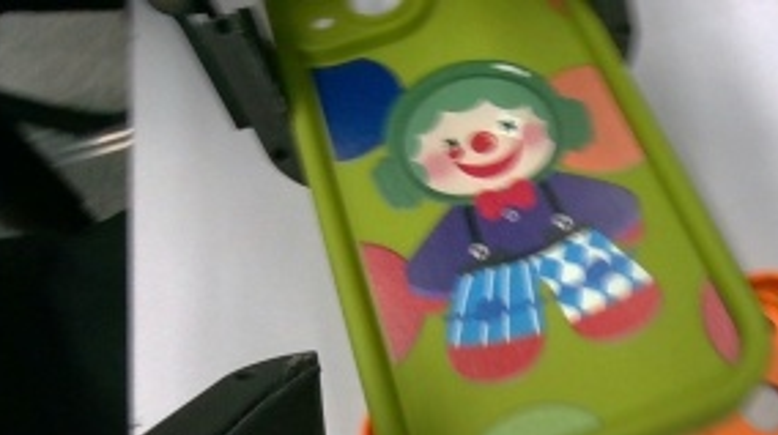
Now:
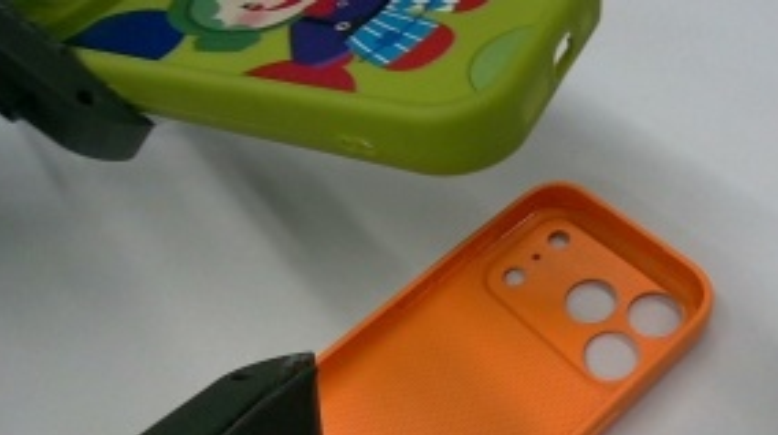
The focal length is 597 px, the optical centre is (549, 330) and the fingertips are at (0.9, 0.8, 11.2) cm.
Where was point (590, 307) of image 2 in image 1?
[763, 412]
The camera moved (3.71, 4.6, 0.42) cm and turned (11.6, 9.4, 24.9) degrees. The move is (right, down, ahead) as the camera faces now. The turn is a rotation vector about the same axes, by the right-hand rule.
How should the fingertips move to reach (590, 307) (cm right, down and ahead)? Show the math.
Match in image 1: (763, 412)
Lens distortion: small
With the camera's turn undone = (763, 412) rotated by (-11.6, -9.4, -24.9) degrees = (705, 452)
Disparity in y = 452 - 307 = 145 px
Pixels from centre = 452 - 330 = 122 px
Depth = (focal length × move down - pixels from centre × move ahead) / disparity = (597 × 4.6 - 122 × 0.42) / 145 = (2746.2 - 51.24) / 145 = 2694.96 / 145 = 18.6 cm
Right of the camera = (x - centre x) × depth / focal length = (590 - 549) × 18.6 / 597 = 1.3 cm
Down from the camera = (y - centre y) × depth / focal length = (307 - 330) × 18.6 / 597 = -0.7 cm
Offset = (right, down, depth) - fingertips = (1.3, -0.7, 18.6) - (0.9, 0.8, 11.2) = (0.4, -1.5, 7.4) cm
Would the fingertips close on that exact spot? no
